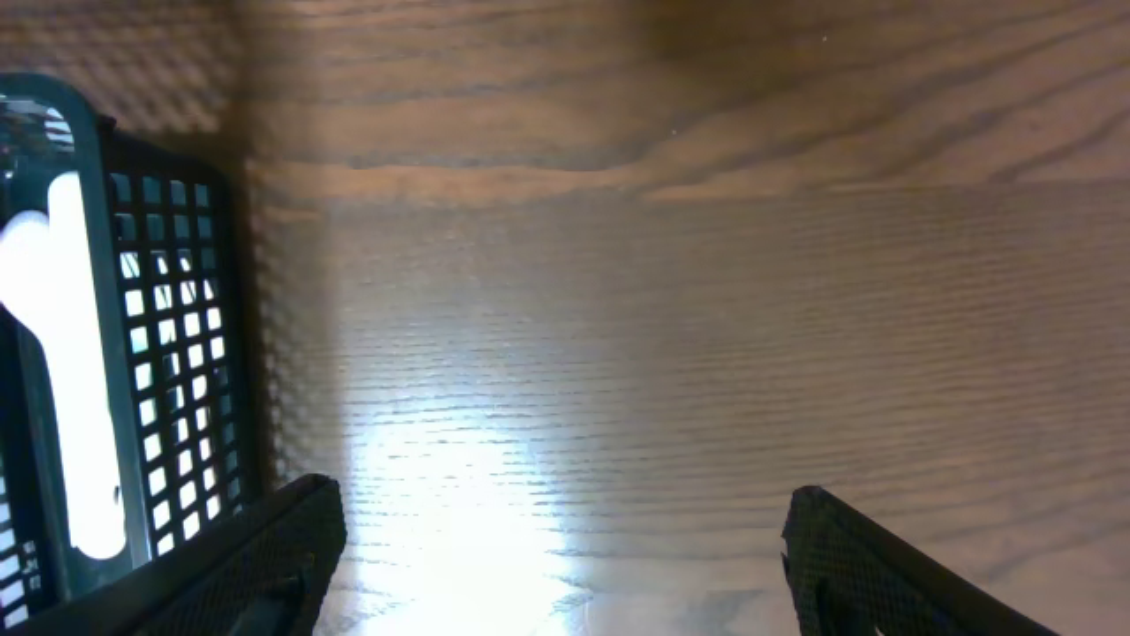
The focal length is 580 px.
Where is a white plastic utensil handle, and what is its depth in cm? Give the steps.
Pixel: (45, 253)
Edge pixels: (36, 210), (81, 552)
Apparent size = √((81 - 36)² + (552 - 210)²) = 345 px
Physical size ≈ 15.6 cm
Distance from the camera = focal length × physical size / apparent size = 580 × 15.6 / 345 = 26.2 cm
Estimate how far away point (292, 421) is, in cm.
26.0
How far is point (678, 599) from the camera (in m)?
0.266
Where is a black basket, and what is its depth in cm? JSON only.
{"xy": [154, 195], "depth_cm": 19.2}
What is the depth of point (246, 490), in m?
0.249
